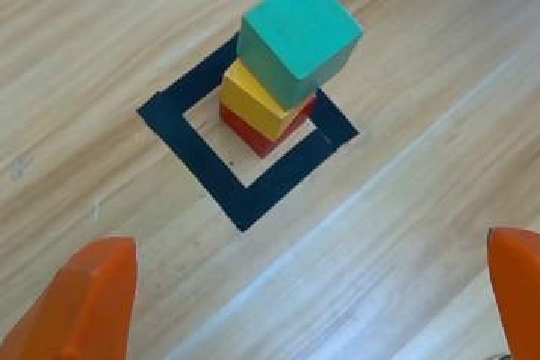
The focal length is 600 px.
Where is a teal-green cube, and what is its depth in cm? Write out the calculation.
Position in the image: (300, 35)
Edge pixels: (254, 74), (339, 3)
Size in pixels = √((339 - 254)² + (74 - 3)²) = 111 px
Real size ≈ 5.2 cm
Depth = focal length × real size / size in pixels = 600 × 5.2 / 111 = 28.1 cm
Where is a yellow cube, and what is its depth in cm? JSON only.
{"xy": [245, 97], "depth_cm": 30.9}
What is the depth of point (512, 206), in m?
0.391
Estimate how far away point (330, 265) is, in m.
0.371
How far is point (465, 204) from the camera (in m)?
0.388
